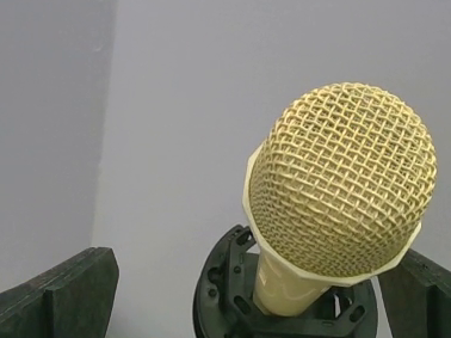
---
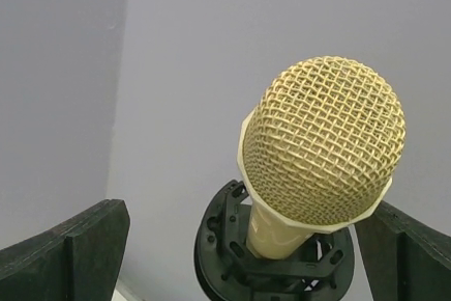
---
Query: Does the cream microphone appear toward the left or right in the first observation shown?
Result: right
